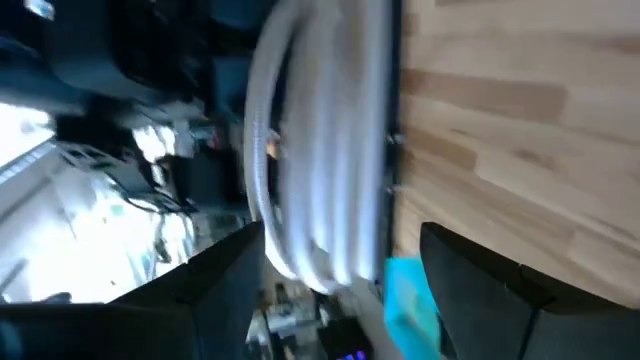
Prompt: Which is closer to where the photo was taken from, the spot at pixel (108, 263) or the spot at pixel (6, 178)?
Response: The spot at pixel (6, 178).

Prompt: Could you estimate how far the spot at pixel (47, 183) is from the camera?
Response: 3.62 m.

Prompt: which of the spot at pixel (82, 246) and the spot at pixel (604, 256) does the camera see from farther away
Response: The spot at pixel (82, 246).

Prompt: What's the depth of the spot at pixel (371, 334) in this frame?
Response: 3.51 m.

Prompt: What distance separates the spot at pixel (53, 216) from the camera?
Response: 3.65 m.

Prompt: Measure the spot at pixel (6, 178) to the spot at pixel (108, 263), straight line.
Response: 1.66 m.

